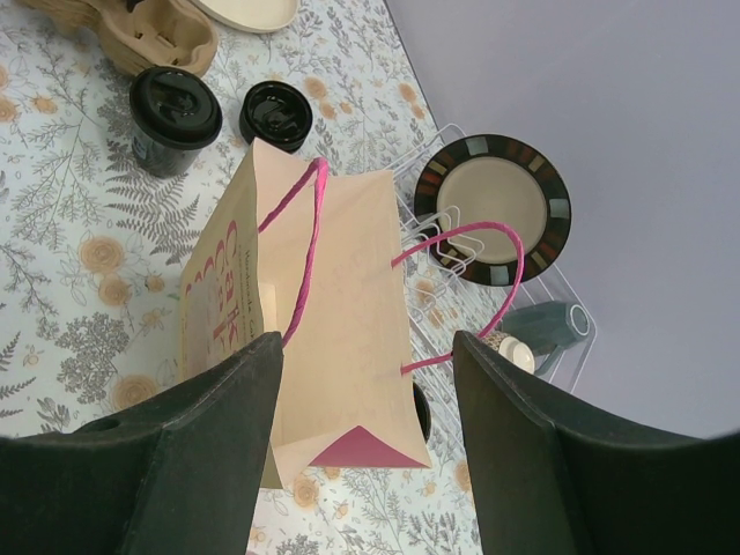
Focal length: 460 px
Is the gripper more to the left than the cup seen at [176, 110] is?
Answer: Nope
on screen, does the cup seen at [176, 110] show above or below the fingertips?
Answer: Above
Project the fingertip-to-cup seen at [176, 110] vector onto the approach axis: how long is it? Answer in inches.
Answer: 13 in
